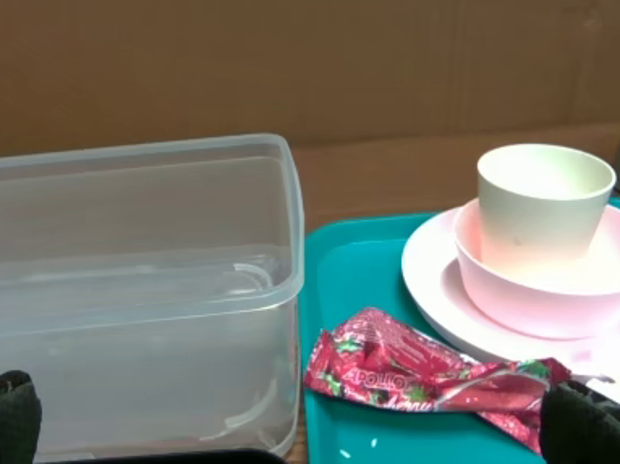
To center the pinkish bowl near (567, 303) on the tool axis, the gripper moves 149 millimeters to the right and 96 millimeters down.
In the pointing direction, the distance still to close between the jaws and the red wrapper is 144 millimeters.
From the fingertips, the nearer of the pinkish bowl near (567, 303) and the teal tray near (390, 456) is the teal tray.
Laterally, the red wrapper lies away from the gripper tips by 48 millimeters to the right.
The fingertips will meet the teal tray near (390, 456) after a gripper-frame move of 50 millimeters to the right, 153 millimeters down and 112 millimeters forward.
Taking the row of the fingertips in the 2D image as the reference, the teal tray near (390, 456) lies below it.
